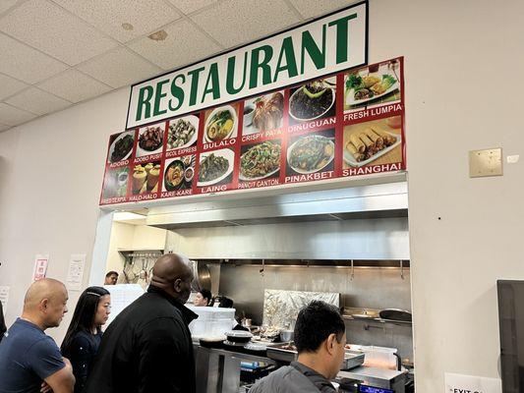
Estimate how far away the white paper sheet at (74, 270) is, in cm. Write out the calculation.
Edge pixels: (78, 253), (72, 290)
Actual size ≈ 27.9 cm
Size in pixels = √((78 − 72)² + (290 − 253)²) = 37 px
Focal length ≈ 410 px
Depth = focal length × actual size / size in pixels = 410 × 27.9 / 37 = 309.2 cm
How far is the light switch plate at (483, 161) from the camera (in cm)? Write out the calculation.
Edge pixels: (468, 162), (502, 162)
Actual size ≈ 14.1 cm
Size in pixels = 502 − 468 = 34 px
Depth = focal length × actual size / size in pixels = 410 × 14.1 / 34 = 170.0 cm
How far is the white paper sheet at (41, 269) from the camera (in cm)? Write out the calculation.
Edge pixels: (41, 254), (37, 280)
Actual size ≈ 21.3 cm
Size in pixels = √((41 − 37)² + (280 − 254)²) = 26 px
Depth = focal length × actual size / size in pixels = 410 × 21.3 / 26 = 335.9 cm
